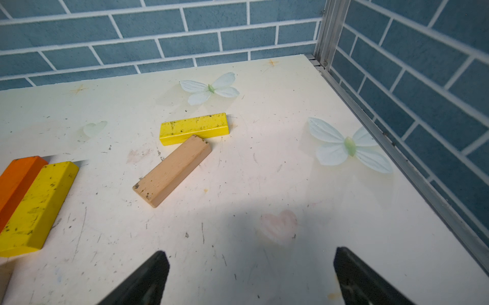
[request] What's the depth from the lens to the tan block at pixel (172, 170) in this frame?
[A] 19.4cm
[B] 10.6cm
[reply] [A]
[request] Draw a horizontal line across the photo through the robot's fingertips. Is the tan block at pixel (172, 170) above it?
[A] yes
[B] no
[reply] [A]
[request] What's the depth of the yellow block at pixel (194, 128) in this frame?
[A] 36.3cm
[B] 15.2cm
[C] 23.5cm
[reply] [C]
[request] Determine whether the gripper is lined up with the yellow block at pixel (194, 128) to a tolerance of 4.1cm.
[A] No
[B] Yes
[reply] [A]
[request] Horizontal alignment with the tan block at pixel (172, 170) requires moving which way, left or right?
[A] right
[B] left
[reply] [B]
